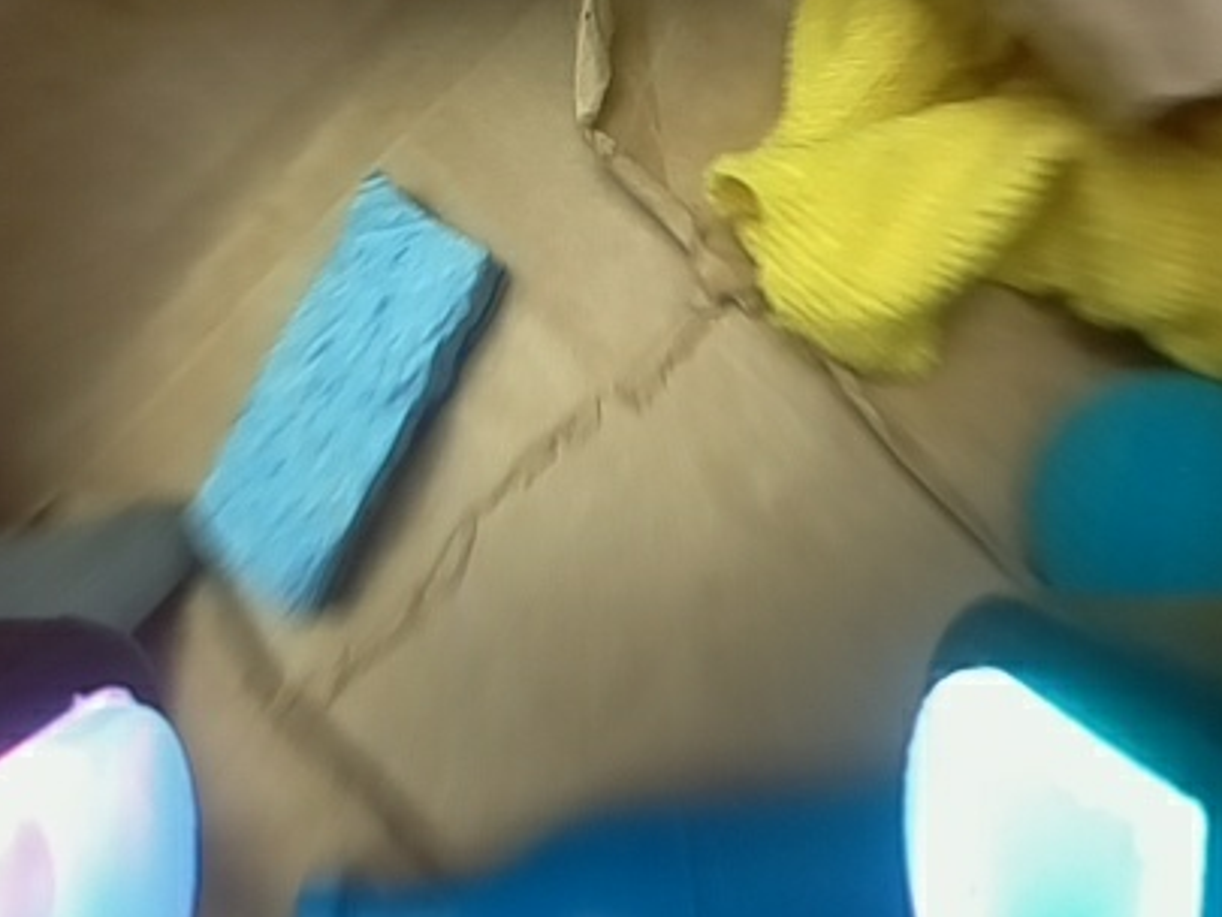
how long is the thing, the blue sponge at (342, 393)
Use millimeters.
66mm
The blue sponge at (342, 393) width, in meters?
0.029m
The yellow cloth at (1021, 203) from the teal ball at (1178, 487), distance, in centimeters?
4.5cm
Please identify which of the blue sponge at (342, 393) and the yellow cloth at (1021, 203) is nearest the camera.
the yellow cloth
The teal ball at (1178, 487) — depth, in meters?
0.133m
